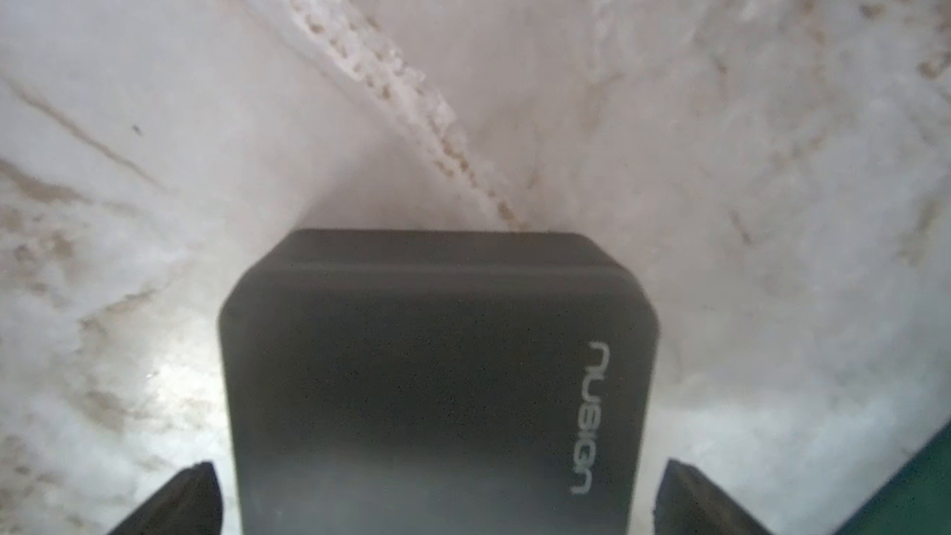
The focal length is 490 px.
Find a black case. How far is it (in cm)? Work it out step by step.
Position in the image: (429, 406)
Edge pixels: (233, 441), (638, 441)
Size in the image = 638 - 233 = 405 px
Real size ≈ 6.8 cm
Distance from the camera = focal length · real size / size in the image = 490 · 6.8 / 405 = 8.2 cm
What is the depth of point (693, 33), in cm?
8.8
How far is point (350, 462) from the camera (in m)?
0.083
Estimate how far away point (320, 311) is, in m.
0.076
